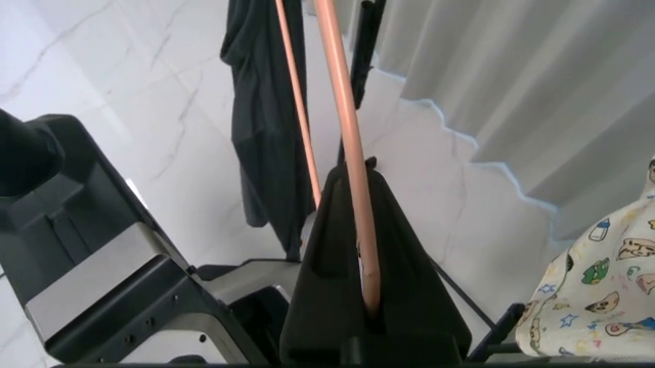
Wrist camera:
the point at (378, 102) depth beyond the point at (642, 338) (cm)	118.3
measured depth of the point at (565, 153) (cm)	107.9
sensor-to-point at (483, 316) distance (cm)	109.8
the point at (160, 325) range from camera (cm)	35.5
the point at (246, 239) z-depth (cm)	116.4
depth of the point at (473, 300) (cm)	112.6
direct distance the point at (473, 300)–the point at (483, 316) (cm)	5.9
distance the point at (642, 338) to the point at (378, 102) (cm)	129.8
